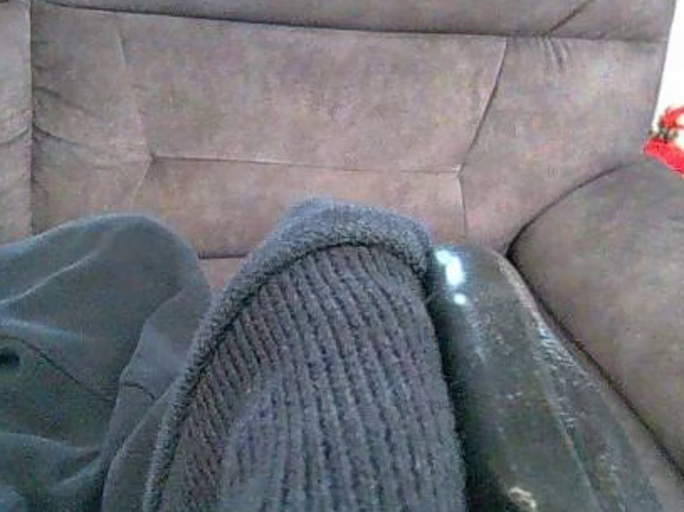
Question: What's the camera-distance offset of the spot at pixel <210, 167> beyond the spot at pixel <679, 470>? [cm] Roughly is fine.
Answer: 15 centimeters.

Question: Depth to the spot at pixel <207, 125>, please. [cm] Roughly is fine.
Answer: 87 centimeters.

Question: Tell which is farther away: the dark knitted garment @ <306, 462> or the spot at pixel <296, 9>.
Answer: The spot at pixel <296, 9>.

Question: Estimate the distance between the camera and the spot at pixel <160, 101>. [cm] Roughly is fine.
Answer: 86 centimeters.

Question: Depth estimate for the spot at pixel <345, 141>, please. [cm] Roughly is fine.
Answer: 91 centimeters.

